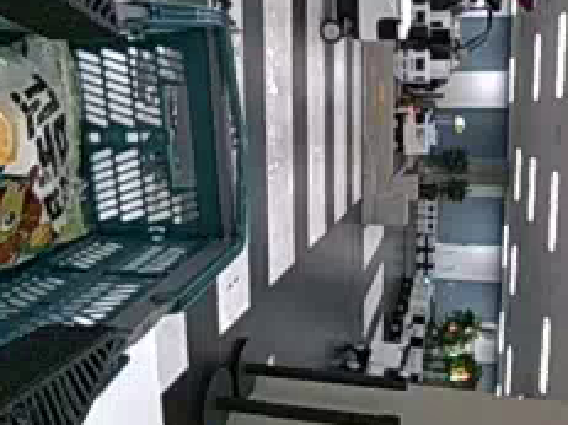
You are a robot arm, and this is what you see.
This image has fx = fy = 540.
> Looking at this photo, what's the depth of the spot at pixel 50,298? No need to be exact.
Depth: 38 centimeters.
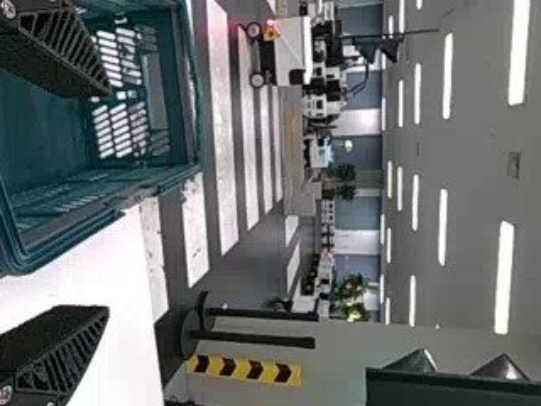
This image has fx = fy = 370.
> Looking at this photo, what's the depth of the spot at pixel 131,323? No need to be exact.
Depth: 57 centimeters.
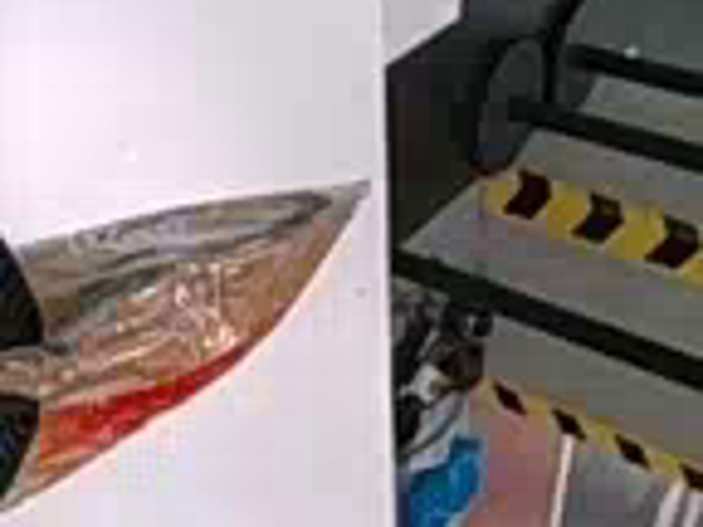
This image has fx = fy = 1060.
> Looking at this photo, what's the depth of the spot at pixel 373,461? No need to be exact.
Depth: 77 centimeters.
